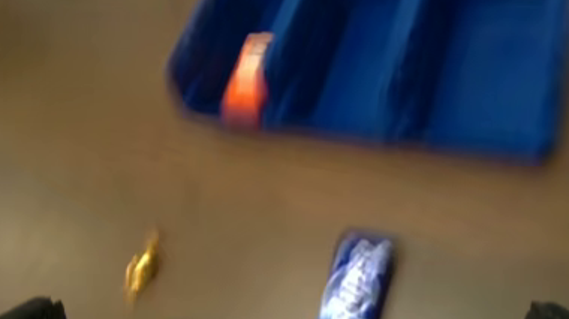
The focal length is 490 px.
[INFO] end effector lateral offset to the tray at pixel x=466, y=141 (centimeters; use signs: + is left): -10.6
[INFO] end effector to the tray at pixel x=466, y=141 axial (centimeters): 21.8
